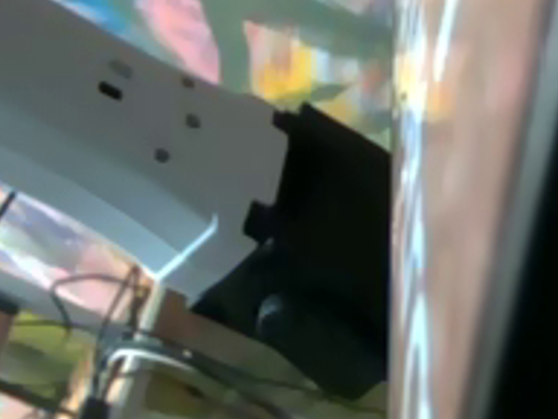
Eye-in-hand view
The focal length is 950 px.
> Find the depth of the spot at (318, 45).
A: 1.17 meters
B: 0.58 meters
A: 1.17 meters
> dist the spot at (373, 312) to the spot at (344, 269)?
0.02 meters.
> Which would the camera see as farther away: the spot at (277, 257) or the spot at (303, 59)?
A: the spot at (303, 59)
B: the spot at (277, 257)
A: the spot at (303, 59)
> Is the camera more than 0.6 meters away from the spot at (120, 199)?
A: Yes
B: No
B: No
